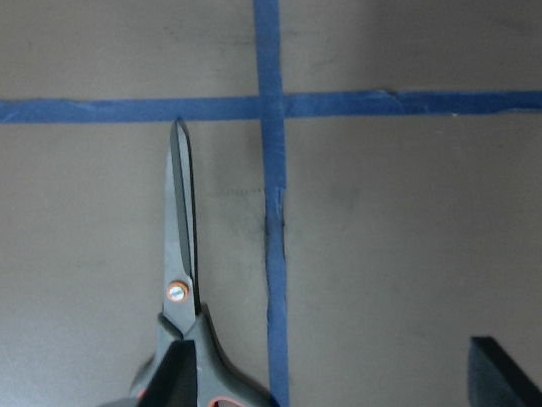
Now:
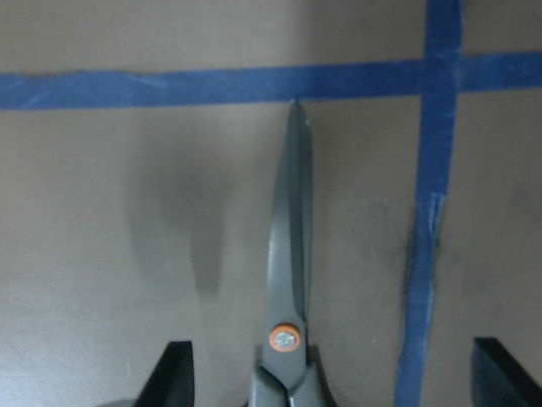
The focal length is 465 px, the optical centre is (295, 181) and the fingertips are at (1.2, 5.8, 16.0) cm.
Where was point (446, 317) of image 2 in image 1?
[297, 281]
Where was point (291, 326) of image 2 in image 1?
[181, 283]
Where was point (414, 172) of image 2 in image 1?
[262, 172]
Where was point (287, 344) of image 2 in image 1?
[179, 296]
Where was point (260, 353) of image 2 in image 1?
[164, 306]
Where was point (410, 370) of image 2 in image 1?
[277, 324]
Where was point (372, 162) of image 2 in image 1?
[233, 164]
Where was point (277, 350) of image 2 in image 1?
[172, 301]
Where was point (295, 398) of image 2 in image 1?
[189, 340]
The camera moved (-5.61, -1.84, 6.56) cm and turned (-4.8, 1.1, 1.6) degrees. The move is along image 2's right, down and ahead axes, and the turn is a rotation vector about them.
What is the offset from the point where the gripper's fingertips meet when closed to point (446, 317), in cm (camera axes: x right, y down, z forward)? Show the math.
In image 1: (297, 281)
Lens distortion: small
With the camera's turn undone = (297, 281) rotated by (4.8, -1.1, -1.6) degrees = (290, 241)
Shift in x = 290 - 446 = -156 px
Pixels from centre = 290 - 295 = -5 px
Depth = (focal length × move right - pixels from centre × move ahead) / shift = (465 × (-5.61) - (-5) × 6.56) / (-156) = (-2608.65 - (-32.8)) / (-156) = -2575.85 / (-156) = 16.5 cm
Right of the camera = (x - centre x) × depth / focal length = (446 - 295) × 16.5 / 465 = 5.4 cm
Down from the camera = (y - centre y) × depth / focal length = (317 - 181) × 16.5 / 465 = 4.8 cm
From the fingertips = (right, down, depth) - fingertips = (5.4, 4.8, 16.5) - (1.2, 5.8, 16.0) = (4.2, -1.0, 0.5) cm
Between the fingers? maybe
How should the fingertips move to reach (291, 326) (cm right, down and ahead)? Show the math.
In image 1: (181, 283)
Lens distortion: small
With the camera's turn undone = (181, 283) rotated by (4.8, -1.1, -1.6) degrees = (176, 246)
Shift in x = 176 - 291 = -115 px
Pixels from centre = 176 - 295 = -119 px
Depth = (focal length × move right - pixels from centre × move ahead) / shift = (465 × (-5.61) - (-119) × 6.56) / (-115) = (-2608.65 - (-780.64)) / (-115) = -1828.01 / (-115) = 15.9 cm
Right of the camera = (x - centre x) × depth / focal length = (291 - 295) × 15.9 / 465 = -0.1 cm
Down from the camera = (y - centre y) × depth / focal length = (326 - 181) × 15.9 / 465 = 5.0 cm
From the fingertips = (right, down, depth) - fingertips = (-0.1, 5.0, 15.9) - (1.2, 5.8, 16.0) = (-1.3, -0.8, -0.1) cm
Between the fingers? yes
